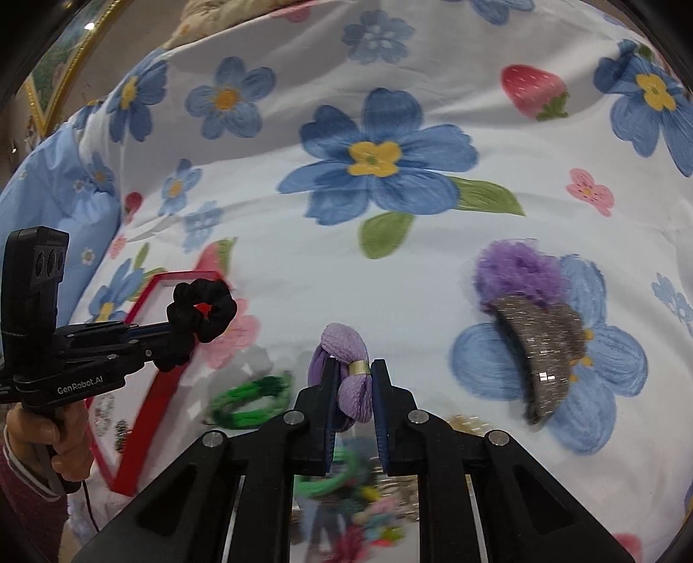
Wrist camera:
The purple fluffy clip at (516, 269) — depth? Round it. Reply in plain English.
I'd estimate 7 inches.
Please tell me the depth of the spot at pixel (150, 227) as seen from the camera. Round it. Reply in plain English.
I'd estimate 18 inches.
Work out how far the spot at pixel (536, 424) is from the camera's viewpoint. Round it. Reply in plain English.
Roughly 5 inches.
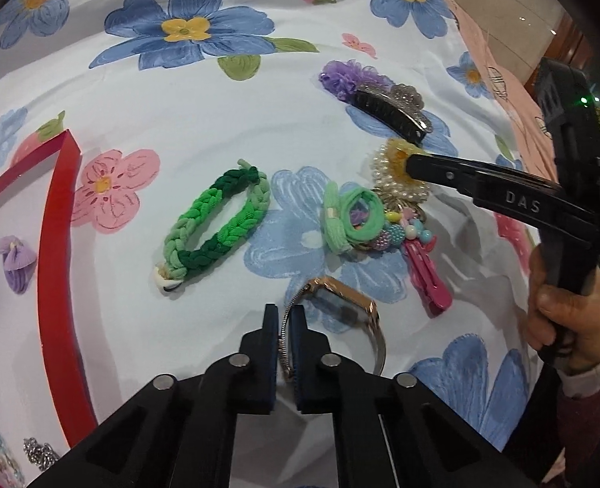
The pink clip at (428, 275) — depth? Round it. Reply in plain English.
I'd estimate 6 inches.
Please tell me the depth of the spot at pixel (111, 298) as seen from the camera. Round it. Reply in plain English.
I'd estimate 4 inches.
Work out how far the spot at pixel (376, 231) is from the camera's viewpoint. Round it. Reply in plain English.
Roughly 6 inches.
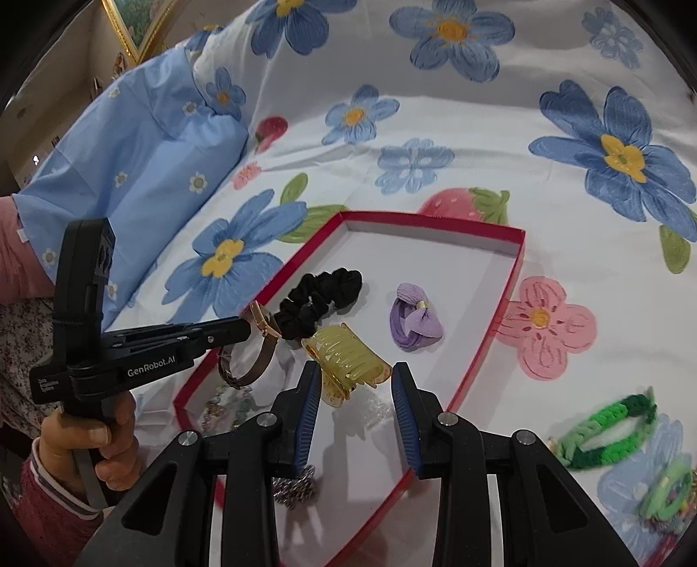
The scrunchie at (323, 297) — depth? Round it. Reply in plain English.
I'd estimate 9 inches.
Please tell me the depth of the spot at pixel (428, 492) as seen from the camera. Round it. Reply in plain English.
I'd estimate 5 inches.
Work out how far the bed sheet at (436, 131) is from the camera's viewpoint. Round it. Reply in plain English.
Roughly 12 inches.
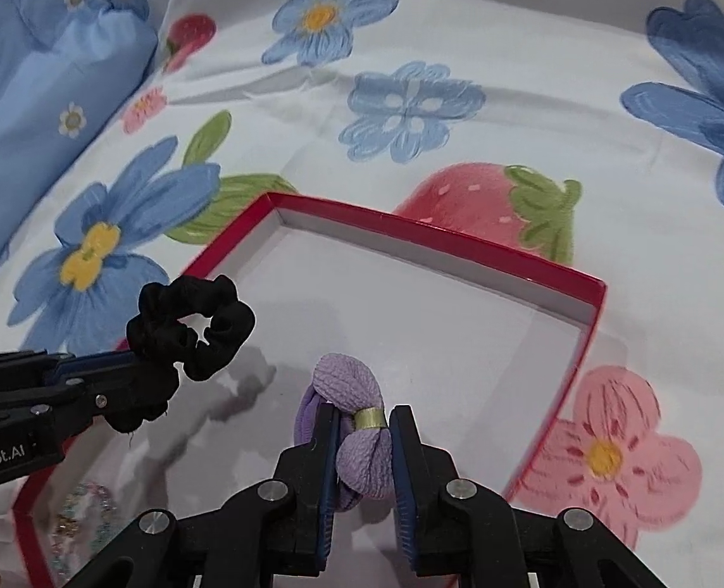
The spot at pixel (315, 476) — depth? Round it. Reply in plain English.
I'd estimate 3 inches.
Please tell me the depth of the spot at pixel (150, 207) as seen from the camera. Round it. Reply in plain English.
I'd estimate 12 inches.
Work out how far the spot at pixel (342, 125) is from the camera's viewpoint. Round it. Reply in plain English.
Roughly 12 inches.
